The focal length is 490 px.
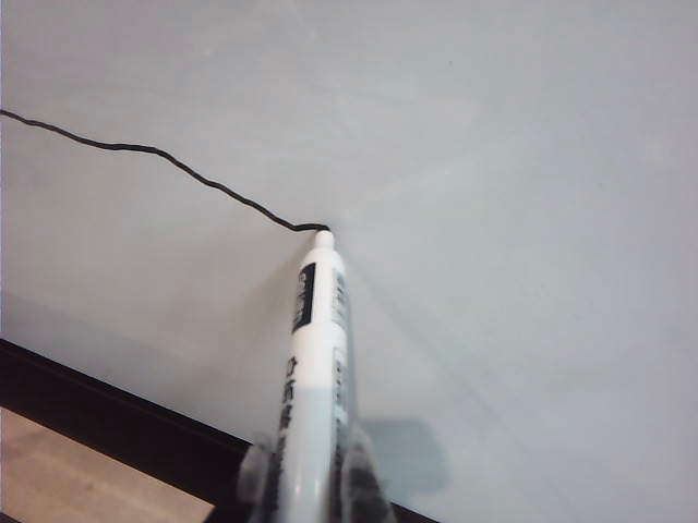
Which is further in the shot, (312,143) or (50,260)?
(50,260)

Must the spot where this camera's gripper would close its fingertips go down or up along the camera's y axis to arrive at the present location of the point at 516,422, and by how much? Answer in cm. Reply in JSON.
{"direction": "down", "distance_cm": 2.6}

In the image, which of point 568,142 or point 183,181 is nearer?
point 568,142

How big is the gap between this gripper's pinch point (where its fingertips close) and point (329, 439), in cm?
0.5

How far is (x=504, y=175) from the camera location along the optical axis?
0.481ft

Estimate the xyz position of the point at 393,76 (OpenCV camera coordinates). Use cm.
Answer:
(1.1, -5.3, 14.4)

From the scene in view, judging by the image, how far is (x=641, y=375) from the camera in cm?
16.4

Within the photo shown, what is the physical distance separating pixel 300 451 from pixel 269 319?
0.128 meters

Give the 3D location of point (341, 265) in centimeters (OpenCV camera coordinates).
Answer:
(-0.4, 0.2, 15.8)

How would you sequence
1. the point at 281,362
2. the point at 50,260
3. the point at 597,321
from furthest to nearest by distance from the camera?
the point at 50,260
the point at 281,362
the point at 597,321

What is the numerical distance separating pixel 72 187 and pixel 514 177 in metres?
0.189

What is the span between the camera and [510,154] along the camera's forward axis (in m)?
0.143

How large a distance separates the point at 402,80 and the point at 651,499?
18.0 centimetres

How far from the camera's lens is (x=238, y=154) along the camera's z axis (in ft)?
0.585

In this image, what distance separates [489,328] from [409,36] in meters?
0.100

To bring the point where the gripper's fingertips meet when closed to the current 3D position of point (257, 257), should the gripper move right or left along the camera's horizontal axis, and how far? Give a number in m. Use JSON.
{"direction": "left", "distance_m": 0.031}

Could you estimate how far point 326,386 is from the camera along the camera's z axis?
0.355 ft

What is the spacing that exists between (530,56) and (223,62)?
0.095 meters

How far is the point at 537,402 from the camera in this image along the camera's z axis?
18.6cm

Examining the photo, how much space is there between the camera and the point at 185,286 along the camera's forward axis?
0.746ft

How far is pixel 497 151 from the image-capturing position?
14.4 cm

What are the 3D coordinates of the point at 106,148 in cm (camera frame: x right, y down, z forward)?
(-10.1, -4.5, 20.2)

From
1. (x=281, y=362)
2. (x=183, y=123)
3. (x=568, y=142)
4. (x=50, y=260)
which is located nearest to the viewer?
(x=568, y=142)

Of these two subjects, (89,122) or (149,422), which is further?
(149,422)

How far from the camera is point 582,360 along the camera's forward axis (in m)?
0.169

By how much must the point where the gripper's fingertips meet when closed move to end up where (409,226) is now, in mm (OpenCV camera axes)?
(27, -49, 71)

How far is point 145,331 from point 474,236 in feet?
0.601
